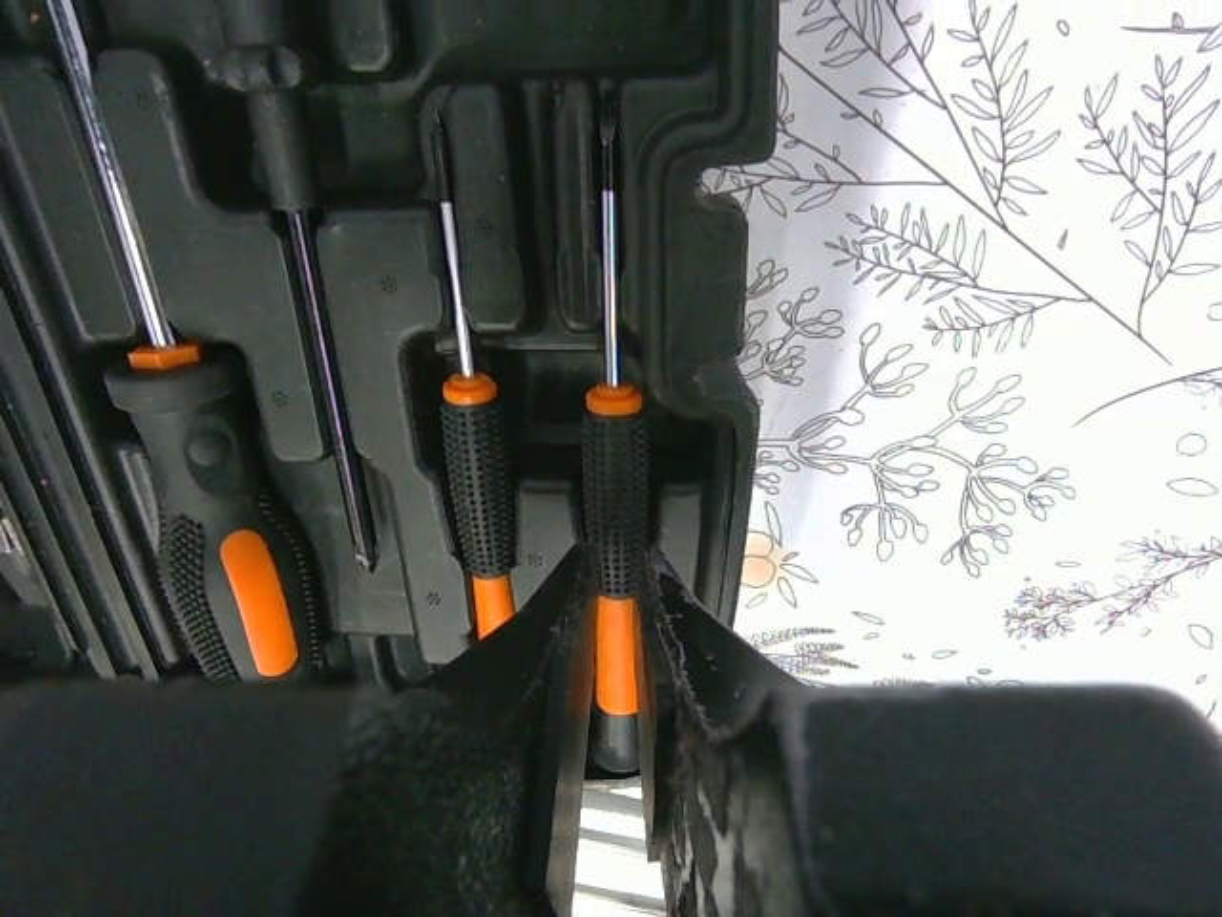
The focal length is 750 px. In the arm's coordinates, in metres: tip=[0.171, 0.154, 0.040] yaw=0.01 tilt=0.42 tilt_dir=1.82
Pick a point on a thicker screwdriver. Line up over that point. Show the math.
Thicker screwdriver: pixel (231, 549)
Going straight down, the gripper lands at: (632, 474)
Error right in the image ≈ -0.086 m
Error up in the image ≈ -0.006 m
Image right, in the arm's axes = (cos(yaw), sin(yaw)) = (cos(0.01), sin(0.01)) = (1.000, 0.010)
Image up, in the arm's axes = (-sin(yaw), cos(yaw)) = (-0.010, 1.000)
Move = error right × image right + error up × image up = -0.086 × (1.000, 0.010) + (-0.006) × (-0.010, 1.000) = (-0.086, -0.007) m
Goal = tip + move = (0.171, 0.154) + (-0.086, -0.007) = (0.085, 0.147) m
Length of the move = √((-0.086)² + (-0.007)²) = 0.086 m
Lined up before moving (within 0.02 m)? 0.086 ≥ 0.02, so no
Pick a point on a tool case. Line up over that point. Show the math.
Tool case: pixel (516, 71)
Going straight down, the gripper lands at: (632, 474)
Error right in the image ≈ -0.020 m
Error up in the image ≈ 0.087 m
Image right, in the arm's axes = (cos(yaw), sin(yaw)) = (cos(0.01), sin(0.01)) = (1.000, 0.010)
Image up, in the arm's axes = (-sin(yaw), cos(yaw)) = (-0.010, 1.000)
Move = error right × image right + error up × image up = -0.020 × (1.000, 0.010) + 0.087 × (-0.010, 1.000) = (-0.021, 0.087) m
Goal = tip + move = (0.171, 0.154) + (-0.021, 0.087) = (0.150, 0.241) m
Length of the move = √((-0.021)² + 0.087²) = 0.089 m
Lined up before moving (within 0.02 m)? 0.089 ≥ 0.02, so no
